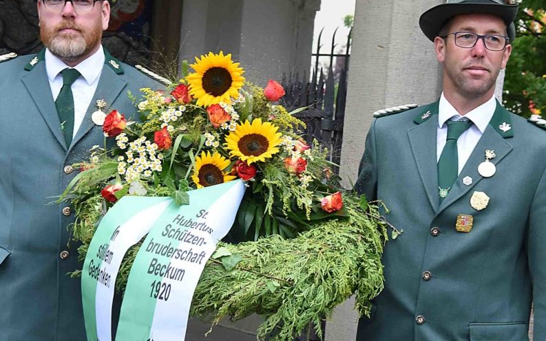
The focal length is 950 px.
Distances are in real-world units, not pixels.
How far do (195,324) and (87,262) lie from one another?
454 cm

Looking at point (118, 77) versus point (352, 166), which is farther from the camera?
point (352, 166)

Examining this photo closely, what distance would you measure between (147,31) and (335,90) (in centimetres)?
223

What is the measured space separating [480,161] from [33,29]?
16.7 feet

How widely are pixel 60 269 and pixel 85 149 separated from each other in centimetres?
39

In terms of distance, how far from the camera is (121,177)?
2.77 meters

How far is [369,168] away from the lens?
301 centimetres

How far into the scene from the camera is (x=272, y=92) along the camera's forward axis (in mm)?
2746

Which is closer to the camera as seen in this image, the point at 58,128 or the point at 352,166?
the point at 58,128

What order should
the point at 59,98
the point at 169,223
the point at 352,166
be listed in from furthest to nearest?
the point at 352,166
the point at 59,98
the point at 169,223

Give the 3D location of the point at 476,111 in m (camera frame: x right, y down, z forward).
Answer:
(0.61, -0.18, 2.85)

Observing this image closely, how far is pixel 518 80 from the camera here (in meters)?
9.28

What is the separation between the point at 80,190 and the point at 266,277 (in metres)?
0.71

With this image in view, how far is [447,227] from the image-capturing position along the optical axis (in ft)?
9.20

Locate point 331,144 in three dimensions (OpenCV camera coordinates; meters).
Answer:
(0.28, -0.13, 4.61)

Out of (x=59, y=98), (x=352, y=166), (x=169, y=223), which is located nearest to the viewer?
(x=169, y=223)

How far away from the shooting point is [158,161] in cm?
274

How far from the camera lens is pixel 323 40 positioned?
9.35m

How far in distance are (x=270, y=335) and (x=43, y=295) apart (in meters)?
0.84

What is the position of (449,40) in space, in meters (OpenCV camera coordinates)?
(0.53, -0.39, 2.85)

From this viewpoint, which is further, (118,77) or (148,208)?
(118,77)

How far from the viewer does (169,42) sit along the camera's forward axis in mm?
7154

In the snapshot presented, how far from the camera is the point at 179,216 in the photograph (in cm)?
261
